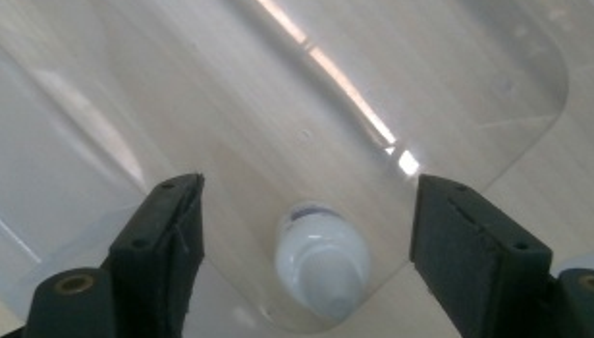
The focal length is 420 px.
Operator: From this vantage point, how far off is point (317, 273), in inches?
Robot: 4.9 inches
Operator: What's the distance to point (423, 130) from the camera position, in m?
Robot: 0.189 metres
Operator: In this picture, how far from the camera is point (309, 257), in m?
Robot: 0.127 metres
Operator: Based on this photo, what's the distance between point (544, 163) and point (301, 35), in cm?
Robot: 12.2 centimetres
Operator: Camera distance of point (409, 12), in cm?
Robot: 18.5 centimetres
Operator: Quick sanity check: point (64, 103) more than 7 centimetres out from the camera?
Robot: yes
